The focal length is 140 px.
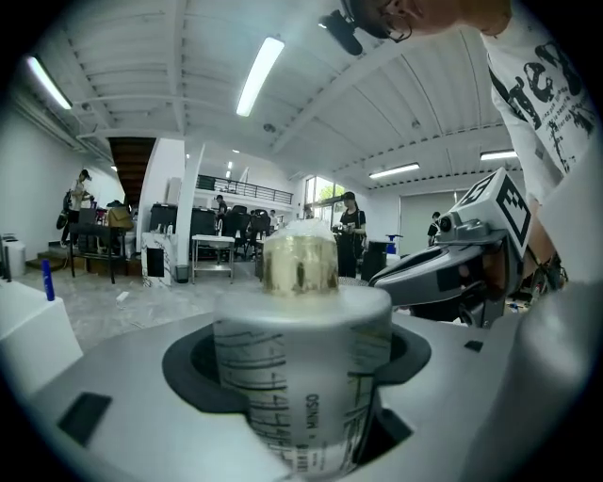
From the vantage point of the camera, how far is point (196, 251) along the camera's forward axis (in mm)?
2517

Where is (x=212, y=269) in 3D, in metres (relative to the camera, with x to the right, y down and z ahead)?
(-1.711, 0.577, 2.434)

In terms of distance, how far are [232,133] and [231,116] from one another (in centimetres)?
58.2

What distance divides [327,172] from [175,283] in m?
4.966

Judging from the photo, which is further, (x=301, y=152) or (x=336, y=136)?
(x=301, y=152)

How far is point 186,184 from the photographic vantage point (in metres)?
2.249

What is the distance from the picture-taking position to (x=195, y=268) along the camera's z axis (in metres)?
2.283

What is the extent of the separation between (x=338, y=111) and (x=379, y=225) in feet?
15.298

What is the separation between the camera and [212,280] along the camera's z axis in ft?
8.440

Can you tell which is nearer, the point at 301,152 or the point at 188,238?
the point at 188,238

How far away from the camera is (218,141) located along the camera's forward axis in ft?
8.205

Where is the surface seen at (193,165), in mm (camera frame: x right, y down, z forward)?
(-2202, -1522, 2287)

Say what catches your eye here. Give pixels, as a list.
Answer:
- grey bottle [302, 377]

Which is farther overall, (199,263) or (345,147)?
(345,147)

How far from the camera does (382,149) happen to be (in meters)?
2.819

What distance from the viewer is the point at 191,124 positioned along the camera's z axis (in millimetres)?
2074

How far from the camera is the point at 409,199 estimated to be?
14.895 feet

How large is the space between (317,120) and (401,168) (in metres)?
2.309
